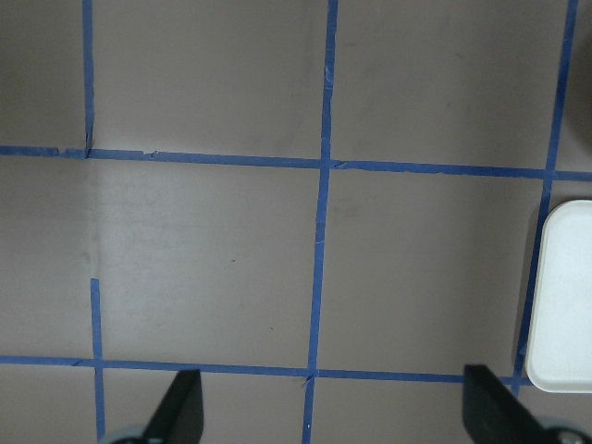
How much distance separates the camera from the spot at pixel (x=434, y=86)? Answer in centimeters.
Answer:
44.1 cm
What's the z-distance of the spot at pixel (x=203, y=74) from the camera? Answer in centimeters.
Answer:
43.9 cm
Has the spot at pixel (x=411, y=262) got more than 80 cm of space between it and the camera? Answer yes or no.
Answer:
no
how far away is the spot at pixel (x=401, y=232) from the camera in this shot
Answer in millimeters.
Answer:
470 mm
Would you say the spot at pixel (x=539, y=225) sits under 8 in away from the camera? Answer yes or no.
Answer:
no
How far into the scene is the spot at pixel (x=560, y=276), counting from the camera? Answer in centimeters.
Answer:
47.7 cm
